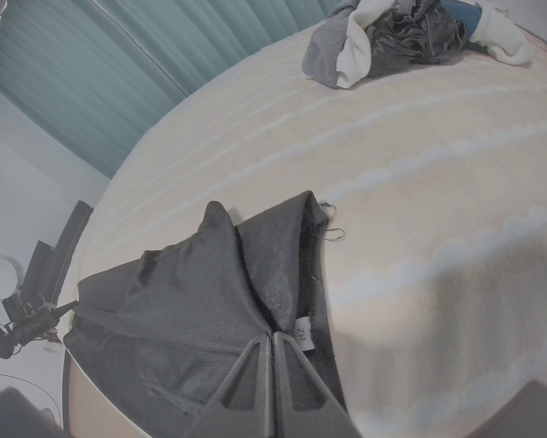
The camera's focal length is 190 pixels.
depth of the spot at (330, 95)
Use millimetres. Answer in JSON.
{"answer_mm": 234}

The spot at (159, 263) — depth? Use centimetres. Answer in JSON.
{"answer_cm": 18.7}

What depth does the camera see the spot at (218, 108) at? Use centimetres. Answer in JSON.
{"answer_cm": 44.7}

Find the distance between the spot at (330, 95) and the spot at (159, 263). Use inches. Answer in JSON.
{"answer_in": 12.1}

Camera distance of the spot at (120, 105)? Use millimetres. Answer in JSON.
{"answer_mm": 1325}

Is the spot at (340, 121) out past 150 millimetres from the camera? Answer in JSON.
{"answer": true}

